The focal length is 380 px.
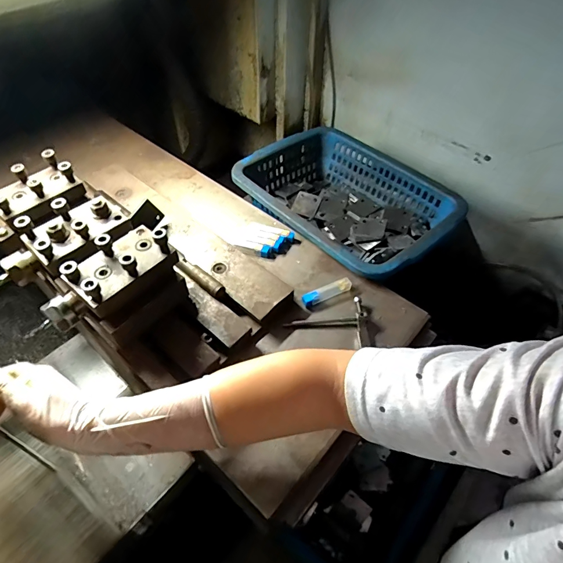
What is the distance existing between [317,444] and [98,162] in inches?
24.10

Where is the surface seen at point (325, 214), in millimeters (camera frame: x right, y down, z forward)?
(78, -118, 666)

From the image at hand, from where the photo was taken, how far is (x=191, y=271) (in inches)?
19.11

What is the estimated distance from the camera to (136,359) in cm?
40.8

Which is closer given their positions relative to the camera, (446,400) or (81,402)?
(446,400)

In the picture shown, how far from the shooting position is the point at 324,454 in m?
0.381

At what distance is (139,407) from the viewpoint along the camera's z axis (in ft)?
1.056

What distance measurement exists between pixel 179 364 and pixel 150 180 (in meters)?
0.376

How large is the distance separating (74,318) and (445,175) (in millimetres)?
729

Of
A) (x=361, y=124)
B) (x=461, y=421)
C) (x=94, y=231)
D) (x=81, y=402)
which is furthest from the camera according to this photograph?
(x=361, y=124)

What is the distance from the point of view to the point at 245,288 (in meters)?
0.478

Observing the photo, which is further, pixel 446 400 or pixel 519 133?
pixel 519 133

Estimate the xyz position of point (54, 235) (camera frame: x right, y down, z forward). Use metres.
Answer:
(-0.241, -0.048, 0.401)

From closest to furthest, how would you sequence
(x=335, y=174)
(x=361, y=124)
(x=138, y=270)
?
(x=138, y=270)
(x=335, y=174)
(x=361, y=124)

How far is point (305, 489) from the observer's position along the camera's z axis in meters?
0.369

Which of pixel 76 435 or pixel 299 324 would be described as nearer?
pixel 76 435

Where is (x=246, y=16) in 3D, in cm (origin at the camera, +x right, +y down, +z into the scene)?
(-6.5, -49.8, 71.2)

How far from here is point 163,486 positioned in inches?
18.71

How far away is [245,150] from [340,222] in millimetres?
655

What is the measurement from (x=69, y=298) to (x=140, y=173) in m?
0.359

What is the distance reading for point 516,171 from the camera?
687 millimetres

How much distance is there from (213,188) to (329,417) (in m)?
0.453

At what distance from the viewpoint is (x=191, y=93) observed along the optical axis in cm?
86.5
